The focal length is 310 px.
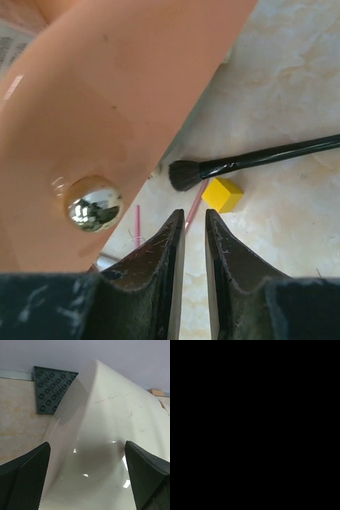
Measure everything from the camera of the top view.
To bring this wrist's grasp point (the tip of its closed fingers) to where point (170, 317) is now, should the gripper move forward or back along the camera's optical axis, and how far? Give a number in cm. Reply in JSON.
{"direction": "back", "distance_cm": 6.9}

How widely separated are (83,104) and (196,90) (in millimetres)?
52

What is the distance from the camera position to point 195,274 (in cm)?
33.0

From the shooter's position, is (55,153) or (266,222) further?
(266,222)

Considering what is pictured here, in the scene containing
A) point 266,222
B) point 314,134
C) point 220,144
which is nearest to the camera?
point 314,134

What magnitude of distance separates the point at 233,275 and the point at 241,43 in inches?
11.48

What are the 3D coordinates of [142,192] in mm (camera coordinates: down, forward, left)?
(28, 393, 34)

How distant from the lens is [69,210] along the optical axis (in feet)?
0.407

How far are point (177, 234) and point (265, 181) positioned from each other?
7.72 inches

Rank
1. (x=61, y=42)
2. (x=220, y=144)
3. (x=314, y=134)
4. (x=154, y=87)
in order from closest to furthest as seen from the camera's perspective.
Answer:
1. (x=61, y=42)
2. (x=154, y=87)
3. (x=314, y=134)
4. (x=220, y=144)

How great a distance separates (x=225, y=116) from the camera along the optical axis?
0.318 meters

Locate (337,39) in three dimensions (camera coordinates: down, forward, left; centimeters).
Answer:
(-11.2, 24.7, -14.3)

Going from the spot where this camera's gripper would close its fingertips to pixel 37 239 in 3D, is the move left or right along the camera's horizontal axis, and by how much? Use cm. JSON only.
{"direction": "left", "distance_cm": 6.6}

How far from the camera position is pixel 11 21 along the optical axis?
16.9cm

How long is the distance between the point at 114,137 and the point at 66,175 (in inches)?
0.90

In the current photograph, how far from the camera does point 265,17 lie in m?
0.294

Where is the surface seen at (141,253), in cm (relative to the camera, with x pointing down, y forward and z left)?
(2.5, 9.3, 0.8)

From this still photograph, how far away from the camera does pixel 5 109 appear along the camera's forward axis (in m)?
0.097

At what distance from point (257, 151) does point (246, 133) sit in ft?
0.091

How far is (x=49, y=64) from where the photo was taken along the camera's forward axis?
3.77 inches

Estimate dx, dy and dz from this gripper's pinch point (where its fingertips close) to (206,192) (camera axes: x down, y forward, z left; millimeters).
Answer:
(0, 149, -24)

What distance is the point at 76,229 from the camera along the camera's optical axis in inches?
5.52

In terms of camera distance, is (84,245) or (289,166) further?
(289,166)

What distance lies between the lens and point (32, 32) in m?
0.177

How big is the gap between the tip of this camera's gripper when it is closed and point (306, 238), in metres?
0.155

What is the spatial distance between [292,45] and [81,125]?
0.786ft

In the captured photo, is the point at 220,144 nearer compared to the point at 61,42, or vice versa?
the point at 61,42
